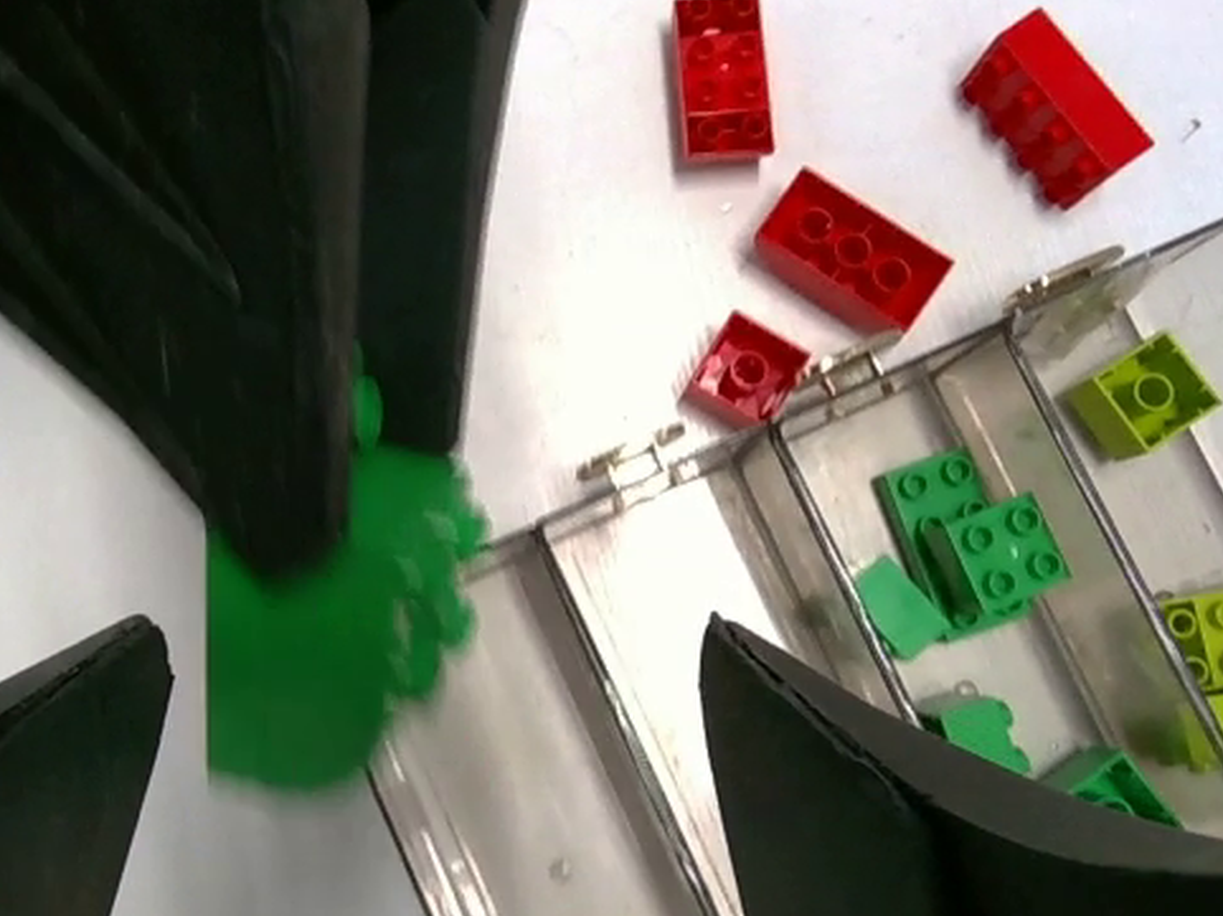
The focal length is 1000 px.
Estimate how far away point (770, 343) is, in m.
0.355
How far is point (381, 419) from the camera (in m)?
0.155
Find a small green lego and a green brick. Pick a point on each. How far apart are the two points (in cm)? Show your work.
Small green lego: at (907, 617), depth ~ 32.4 cm
Green brick: at (1148, 397), depth ~ 35.0 cm
Offset in the image plane ~ 12.4 cm
Depth offset = 35.0 - 32.4 = 2.6 cm
Distance = sqrt(offset in the image plane**2 + depth offset**2) = sqrt(12.4**2 + 2.6**2) = 12.7 cm
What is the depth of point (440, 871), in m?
0.357
